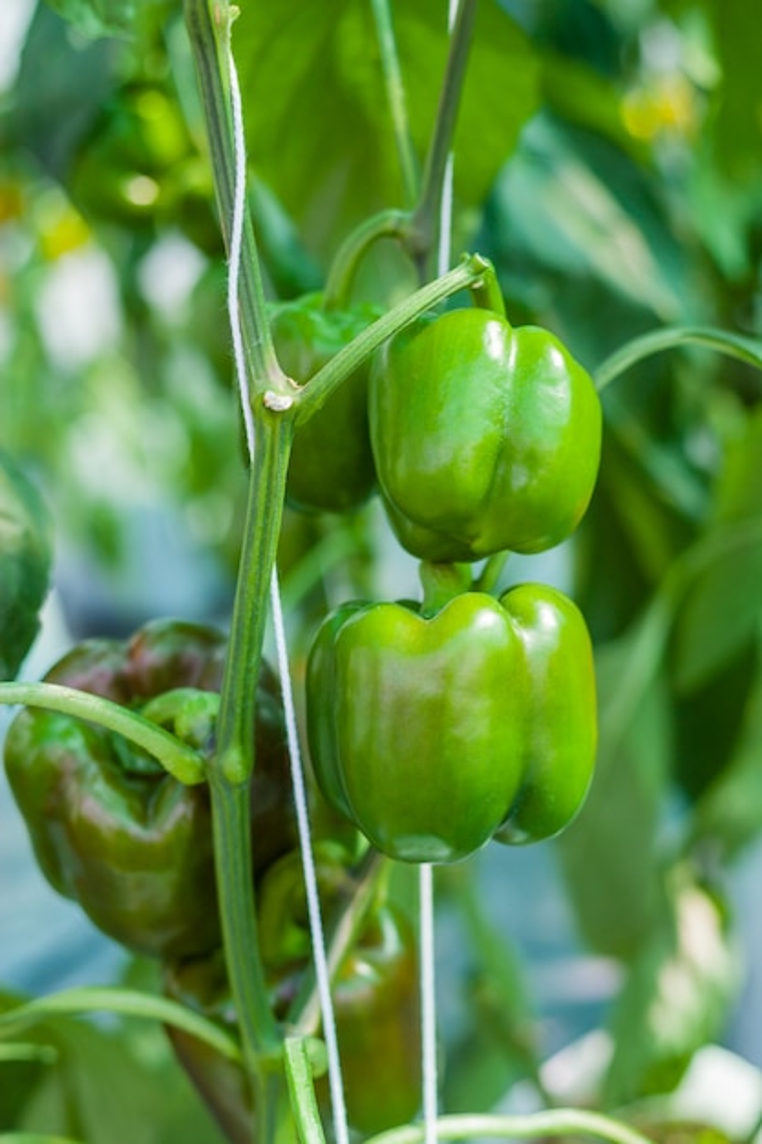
depth of the white twine @ <309, 876>: 654 mm
the green bell pepper @ <454, 720> - width: 83 mm
breadth of the green plant stem @ <240, 921>: 10 mm
depth to the green bell pepper @ <454, 720>: 627 mm
the green plant stem @ <240, 921> distance from the white twine @ <309, 876>: 35 mm
